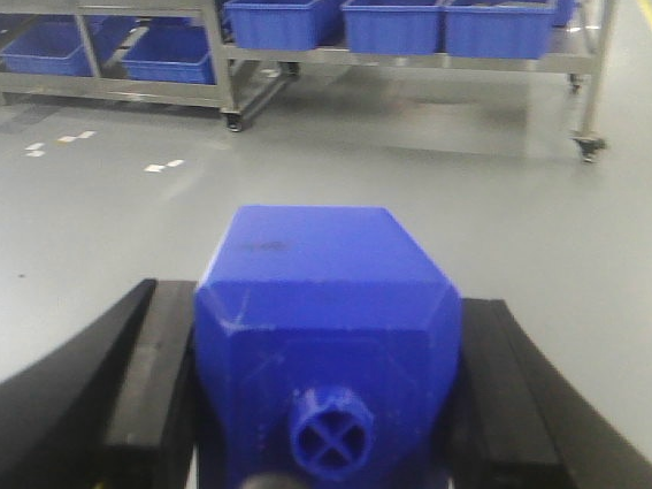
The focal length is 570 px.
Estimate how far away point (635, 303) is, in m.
1.465
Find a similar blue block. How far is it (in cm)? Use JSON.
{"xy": [328, 327], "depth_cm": 8.5}
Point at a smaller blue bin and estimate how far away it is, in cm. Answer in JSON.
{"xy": [175, 54], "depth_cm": 267.9}
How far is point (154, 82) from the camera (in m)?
2.578
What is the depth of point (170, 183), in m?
2.176
